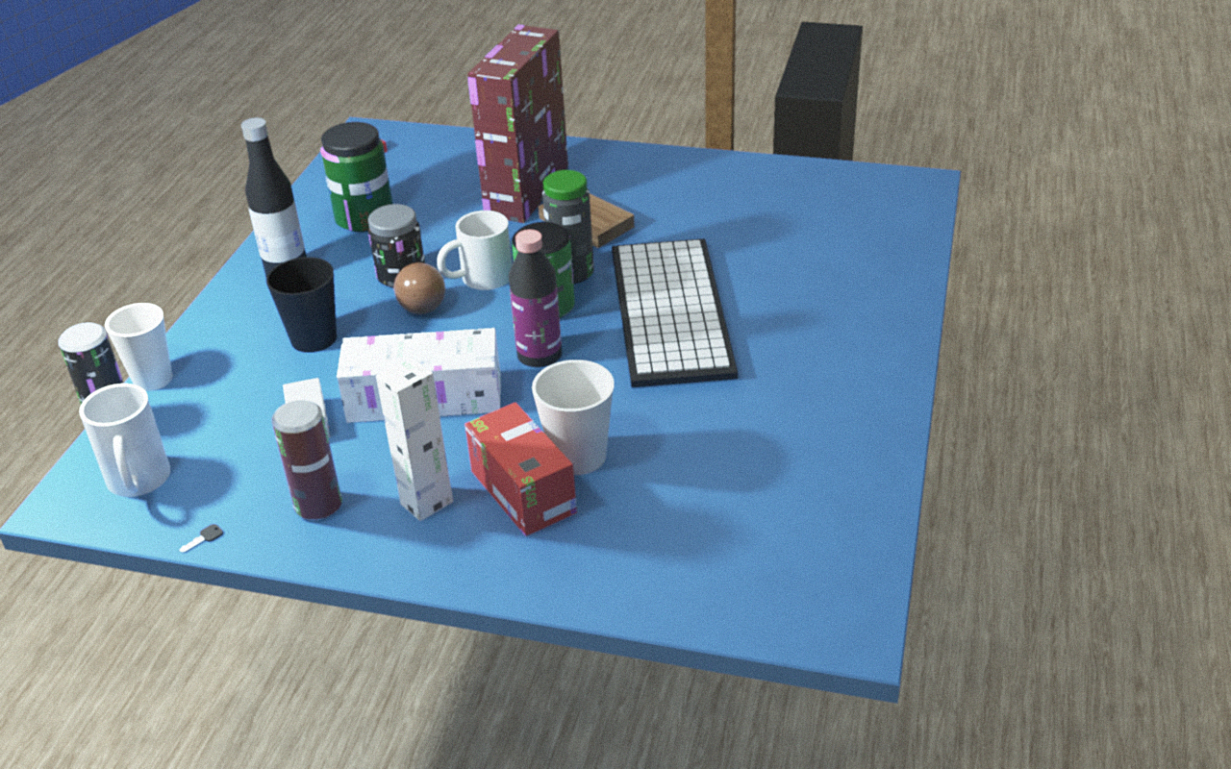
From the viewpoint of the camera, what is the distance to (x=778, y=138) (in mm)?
2866

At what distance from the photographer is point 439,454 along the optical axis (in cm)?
146.4

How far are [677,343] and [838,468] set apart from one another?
28.2 centimetres

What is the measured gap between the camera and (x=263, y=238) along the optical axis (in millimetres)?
1816

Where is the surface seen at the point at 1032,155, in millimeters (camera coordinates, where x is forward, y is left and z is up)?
(3544, -1078, 593)

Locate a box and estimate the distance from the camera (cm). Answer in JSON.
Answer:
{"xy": [521, 468], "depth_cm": 144.4}

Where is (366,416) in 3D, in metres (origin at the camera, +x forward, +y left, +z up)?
(1.625, 0.295, -0.038)

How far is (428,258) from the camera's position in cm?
190.3

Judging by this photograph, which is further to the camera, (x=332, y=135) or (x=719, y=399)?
(x=332, y=135)

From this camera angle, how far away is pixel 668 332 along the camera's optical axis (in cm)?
171.7

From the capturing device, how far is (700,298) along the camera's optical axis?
5.818 feet

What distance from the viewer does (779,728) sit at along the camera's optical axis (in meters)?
2.171

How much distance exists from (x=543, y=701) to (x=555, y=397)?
0.849 meters

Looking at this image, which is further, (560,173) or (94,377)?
(560,173)

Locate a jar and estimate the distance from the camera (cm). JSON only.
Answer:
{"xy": [394, 241], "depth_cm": 179.5}

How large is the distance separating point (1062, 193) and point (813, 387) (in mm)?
2007

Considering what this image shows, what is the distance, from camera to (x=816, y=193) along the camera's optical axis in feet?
6.547

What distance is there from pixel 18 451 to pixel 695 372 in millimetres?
1730

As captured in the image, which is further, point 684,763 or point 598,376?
point 684,763
